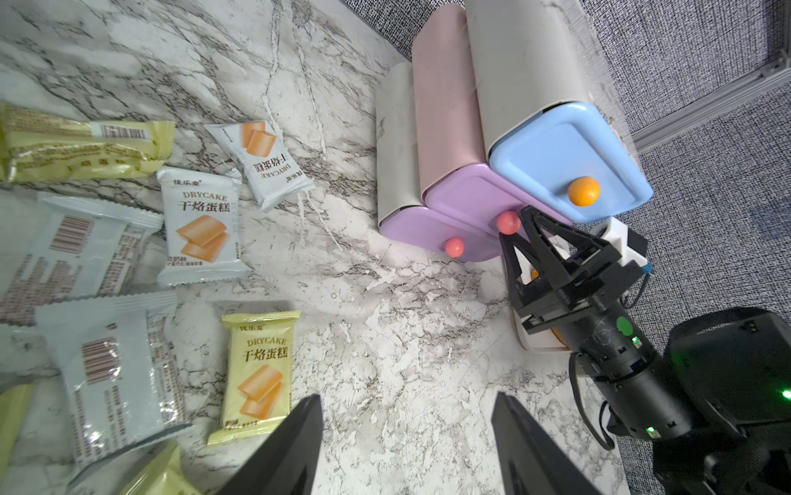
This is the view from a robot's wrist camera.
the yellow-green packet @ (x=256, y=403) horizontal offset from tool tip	0.10 m to the left.
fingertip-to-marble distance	0.21 m.
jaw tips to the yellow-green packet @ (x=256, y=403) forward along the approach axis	0.06 m.
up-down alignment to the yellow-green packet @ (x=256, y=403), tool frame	0.08 m down.
